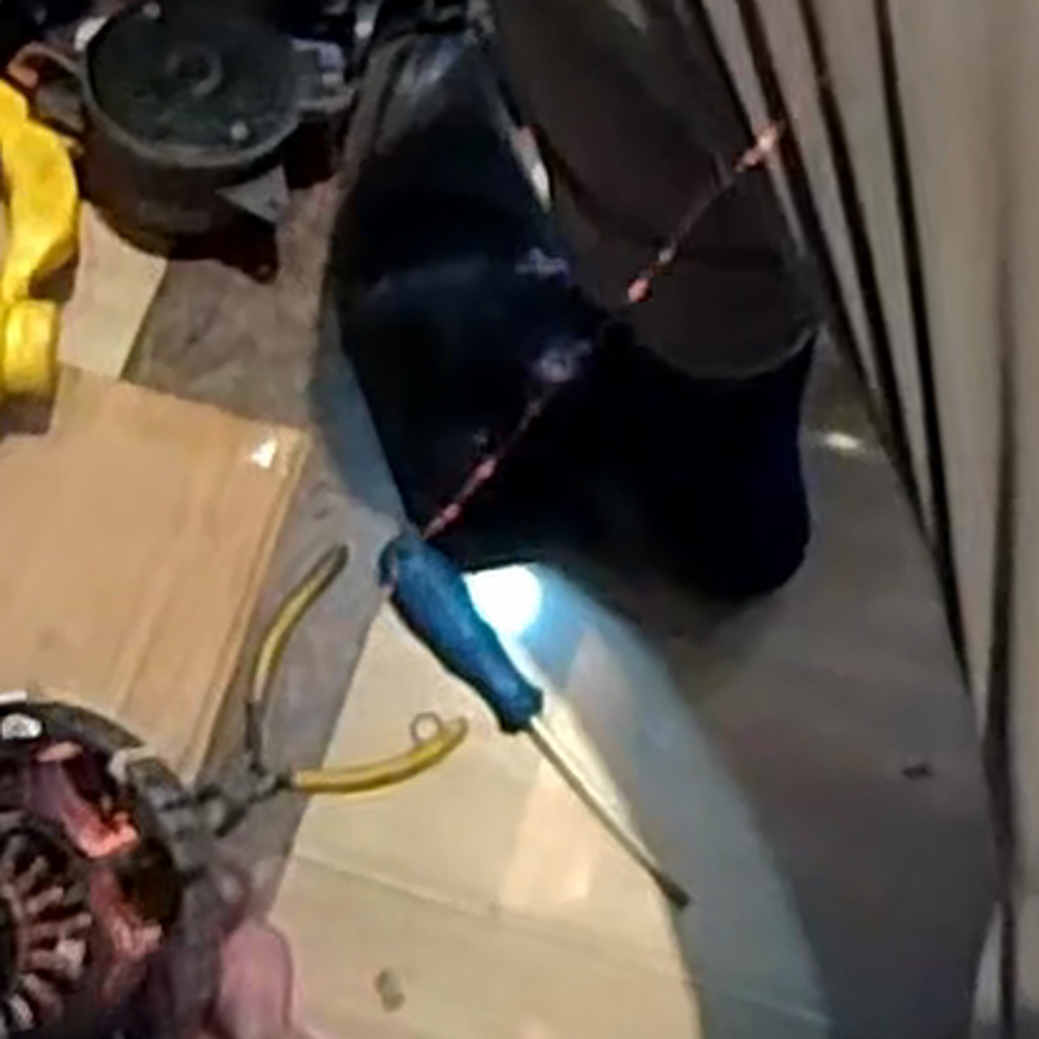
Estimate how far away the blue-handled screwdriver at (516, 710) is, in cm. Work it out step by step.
Edge pixels: (408, 531), (674, 907)
Real size across the line of sight ≈ 20.2 cm
Size in the image = √((674 - 408)² + (907 - 531)²) = 461 px
Focal length ≈ 1810 px
Depth = focal length · real size / size in the image = 1810 · 20.2 / 461 = 79.3 cm
